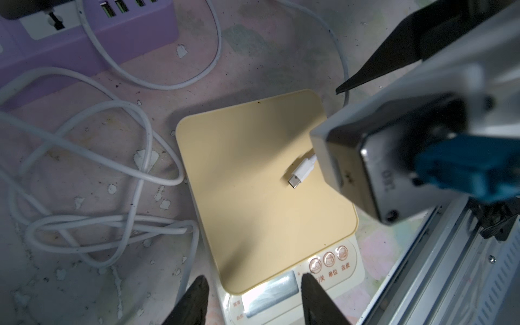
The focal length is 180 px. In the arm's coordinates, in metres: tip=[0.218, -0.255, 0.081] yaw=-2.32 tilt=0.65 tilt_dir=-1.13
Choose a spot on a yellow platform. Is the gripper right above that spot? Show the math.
Yellow platform: at (261, 191)
Where the gripper would land: (241, 257)
Offset right in the picture ≈ 0.014 m
Offset up in the picture ≈ 0.043 m
Picture right, in the arm's axes = (cos(yaw), sin(yaw)) = (cos(-2.32), sin(-2.32)) = (-0.681, -0.732)
Picture up, in the arm's axes = (-sin(yaw), cos(yaw)) = (0.732, -0.681)
Move = offset right × picture right + offset up × picture up = 0.014 × (-0.681, -0.732) + 0.043 × (0.732, -0.681) = (0.022, -0.040) m
New position = tip + move = (0.218, -0.255) + (0.022, -0.040) = (0.240, -0.295) m
Length of the move = √(0.022² + (-0.040)²) = 0.046 m
Lined up (within 0.02 m)? 0.046 ≥ 0.02, so no
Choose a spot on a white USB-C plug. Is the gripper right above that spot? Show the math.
White USB-C plug: at (299, 171)
Where the gripper would land: (241, 257)
Offset right in the picture ≈ 0.045 m
Offset up in the picture ≈ 0.058 m
Picture right, in the arm's axes = (cos(yaw), sin(yaw)) = (cos(-2.32), sin(-2.32)) = (-0.681, -0.732)
Picture up, in the arm's axes = (-sin(yaw), cos(yaw)) = (0.732, -0.681)
Move = offset right × picture right + offset up × picture up = 0.045 × (-0.681, -0.732) + 0.058 × (0.732, -0.681) = (0.012, -0.072) m
New position = tip + move = (0.218, -0.255) + (0.012, -0.072) = (0.230, -0.327) m
Length of the move = √(0.012² + (-0.072)²) = 0.073 m
Lined up (within 0.02 m)? 0.073 ≥ 0.02, so no
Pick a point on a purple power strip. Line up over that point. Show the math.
Purple power strip: at (84, 36)
Where the gripper would land: (241, 257)
Offset right in the picture ≈ -0.105 m
Offset up in the picture ≈ 0.136 m
Picture right, in the arm's axes = (cos(yaw), sin(yaw)) = (cos(-2.32), sin(-2.32)) = (-0.681, -0.732)
Picture up, in the arm's axes = (-sin(yaw), cos(yaw)) = (0.732, -0.681)
Move = offset right × picture right + offset up × picture up = -0.105 × (-0.681, -0.732) + 0.136 × (0.732, -0.681) = (0.171, -0.016) m
New position = tip + move = (0.218, -0.255) + (0.171, -0.016) = (0.389, -0.271) m
Length of the move = √(0.171² + (-0.016)²) = 0.172 m
Lined up already (within 0.02 m)? 0.172 ≥ 0.02, so no
